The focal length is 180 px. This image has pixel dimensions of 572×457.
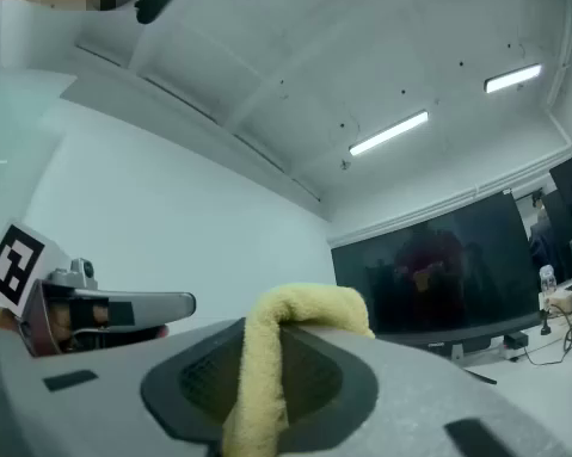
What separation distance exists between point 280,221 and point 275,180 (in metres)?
1.06

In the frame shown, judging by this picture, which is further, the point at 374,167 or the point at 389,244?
the point at 374,167

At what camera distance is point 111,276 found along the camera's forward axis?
83.6 cm

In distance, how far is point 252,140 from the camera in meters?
2.90

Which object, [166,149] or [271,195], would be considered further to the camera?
[271,195]

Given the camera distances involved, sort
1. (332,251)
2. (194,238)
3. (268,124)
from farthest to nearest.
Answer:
(268,124) → (194,238) → (332,251)

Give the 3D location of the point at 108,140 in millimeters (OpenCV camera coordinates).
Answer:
(-1487, -777, 1003)

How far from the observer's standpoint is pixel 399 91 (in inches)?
82.65

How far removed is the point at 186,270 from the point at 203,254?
0.695 feet

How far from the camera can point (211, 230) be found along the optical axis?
63.24 inches

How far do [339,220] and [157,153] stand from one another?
3647 mm

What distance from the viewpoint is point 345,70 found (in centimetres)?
189.6

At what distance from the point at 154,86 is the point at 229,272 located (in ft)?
8.43

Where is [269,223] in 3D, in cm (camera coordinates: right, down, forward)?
(-21.8, -6.3, 235.3)

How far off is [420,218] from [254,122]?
128.24 inches

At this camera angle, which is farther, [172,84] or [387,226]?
[387,226]

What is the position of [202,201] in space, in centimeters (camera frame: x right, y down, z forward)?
(-81.4, -27.4, 163.0)

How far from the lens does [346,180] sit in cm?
400.7

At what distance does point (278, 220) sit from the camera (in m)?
2.55

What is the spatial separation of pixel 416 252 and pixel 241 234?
1.65 m

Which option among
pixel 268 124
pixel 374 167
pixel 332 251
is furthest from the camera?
pixel 374 167

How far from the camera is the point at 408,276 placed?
513 millimetres

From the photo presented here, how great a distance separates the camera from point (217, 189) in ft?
6.05
